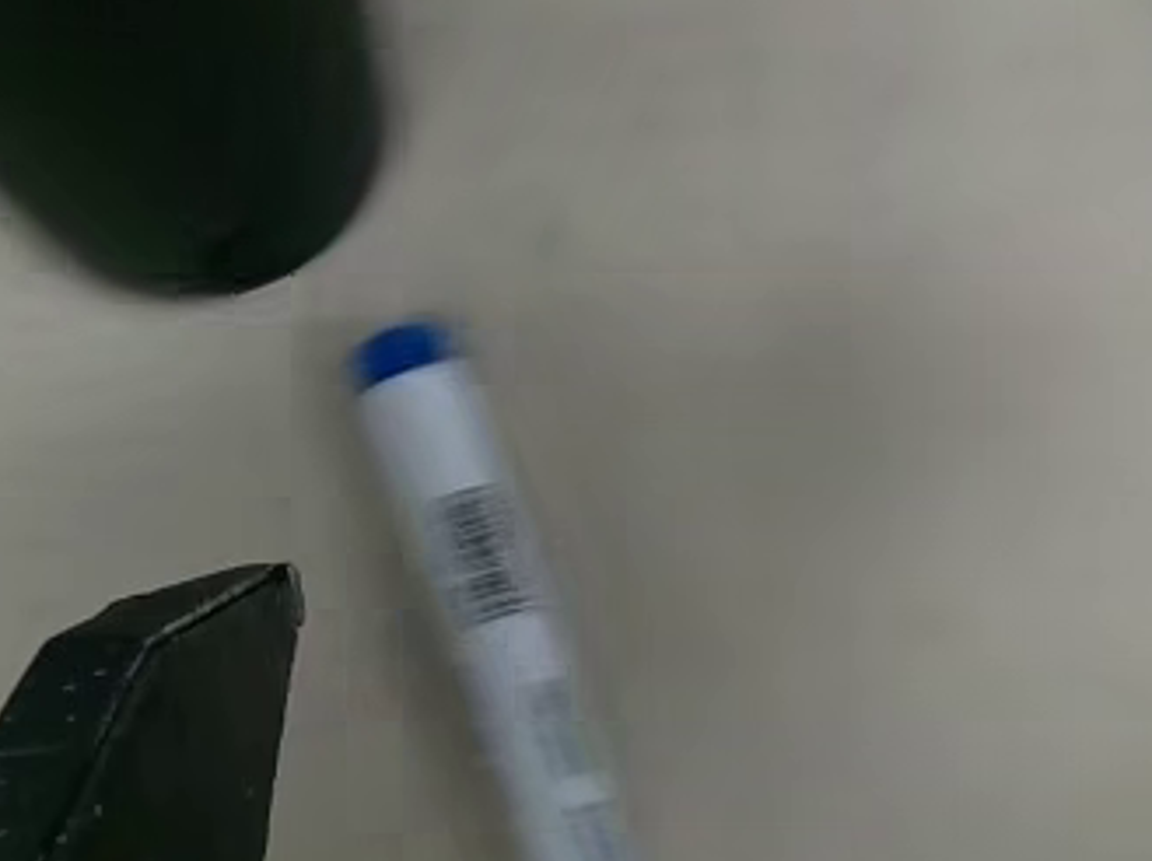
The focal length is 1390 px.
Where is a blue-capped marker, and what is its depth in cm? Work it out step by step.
Position in the image: (428, 425)
Opposite edges: (514, 811), (606, 778)
Size in pixels = sqrt((606 - 514)**2 + (811 - 778)**2) = 98 px
Real size ~ 1.3 cm
Distance = focal length * real size / size in pixels = 1390 * 1.3 / 98 = 18.4 cm
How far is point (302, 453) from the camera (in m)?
0.19
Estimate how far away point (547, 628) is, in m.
0.18
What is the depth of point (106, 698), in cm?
7.3
